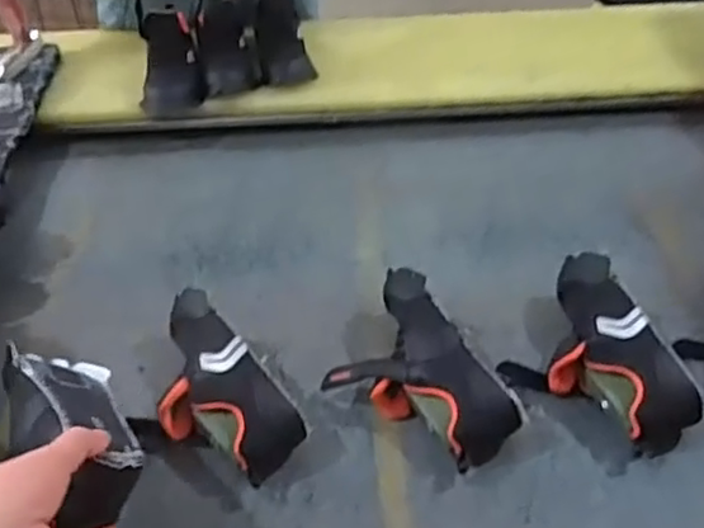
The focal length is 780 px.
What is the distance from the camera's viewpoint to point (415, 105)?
1.137 metres

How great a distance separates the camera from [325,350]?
2.631 ft

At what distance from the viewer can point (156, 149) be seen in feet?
3.589

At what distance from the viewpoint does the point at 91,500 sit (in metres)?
0.506

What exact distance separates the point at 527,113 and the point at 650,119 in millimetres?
171

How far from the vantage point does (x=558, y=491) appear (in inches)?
26.51

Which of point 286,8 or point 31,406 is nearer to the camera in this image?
point 31,406

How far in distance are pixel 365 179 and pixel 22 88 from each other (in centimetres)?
51.7

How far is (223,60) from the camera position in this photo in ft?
3.701

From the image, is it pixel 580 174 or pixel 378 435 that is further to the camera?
pixel 580 174

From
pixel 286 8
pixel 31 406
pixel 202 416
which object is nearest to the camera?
pixel 31 406

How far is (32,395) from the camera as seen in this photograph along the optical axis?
1.860 feet

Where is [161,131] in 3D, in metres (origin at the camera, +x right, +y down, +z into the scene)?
(-0.273, -0.190, 1.119)

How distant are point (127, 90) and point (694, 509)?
2.950ft

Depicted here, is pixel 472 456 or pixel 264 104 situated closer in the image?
pixel 472 456

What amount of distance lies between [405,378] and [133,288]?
345mm

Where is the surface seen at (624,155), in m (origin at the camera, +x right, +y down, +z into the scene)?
(0.365, -0.145, 1.062)

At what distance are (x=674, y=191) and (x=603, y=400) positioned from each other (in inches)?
16.02

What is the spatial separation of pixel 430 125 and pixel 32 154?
56.2cm

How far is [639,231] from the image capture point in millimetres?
968

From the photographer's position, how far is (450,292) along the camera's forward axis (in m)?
0.873

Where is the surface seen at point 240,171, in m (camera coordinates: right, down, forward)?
(-0.151, -0.125, 1.059)

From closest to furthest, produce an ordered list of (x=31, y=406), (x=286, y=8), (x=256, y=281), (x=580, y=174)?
1. (x=31, y=406)
2. (x=256, y=281)
3. (x=580, y=174)
4. (x=286, y=8)
